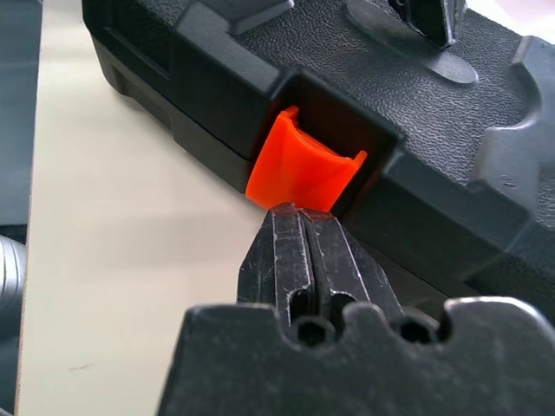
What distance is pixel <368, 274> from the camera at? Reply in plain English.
Pixel <368, 274> sits 2.6 inches from the camera.
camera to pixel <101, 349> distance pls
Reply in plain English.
By my estimate, pixel <101, 349> is 3.8 inches from the camera.
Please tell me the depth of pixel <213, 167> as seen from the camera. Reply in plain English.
Relative to the camera, pixel <213, 167> sits at a depth of 5.1 inches.
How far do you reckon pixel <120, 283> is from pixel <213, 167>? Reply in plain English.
The actual distance between pixel <120, 283> and pixel <213, 167> is close to 2.0 inches.
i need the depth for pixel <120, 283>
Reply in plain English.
From the lens, pixel <120, 283> is about 4.3 inches away.
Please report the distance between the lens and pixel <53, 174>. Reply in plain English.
Along the camera's viewing axis, pixel <53, 174> is 4.8 inches out.
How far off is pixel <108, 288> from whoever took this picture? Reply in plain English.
Looking through the camera, pixel <108, 288> is about 4.2 inches away.
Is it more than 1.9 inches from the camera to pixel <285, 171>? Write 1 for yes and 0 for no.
1
